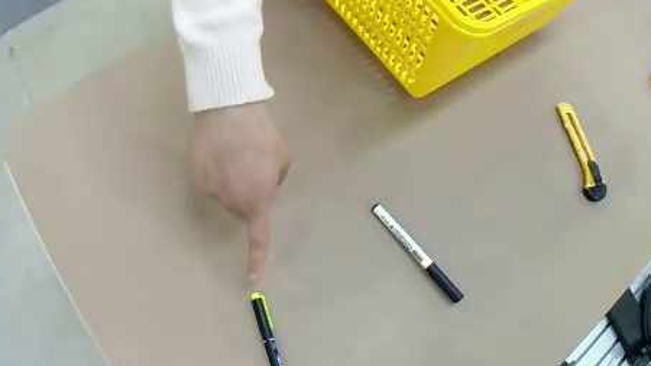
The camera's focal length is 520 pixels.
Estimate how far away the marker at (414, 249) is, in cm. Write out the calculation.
Real size ≈ 13.5 cm
Endpoints: (375, 206), (459, 300)
Size in the image = √((459 - 375)² + (300 - 206)²) = 126 px
Depth = focal length × real size / size in the image = 520 × 13.5 / 126 = 55.7 cm
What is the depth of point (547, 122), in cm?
68.0
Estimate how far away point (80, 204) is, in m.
0.477
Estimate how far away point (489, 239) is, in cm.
59.7
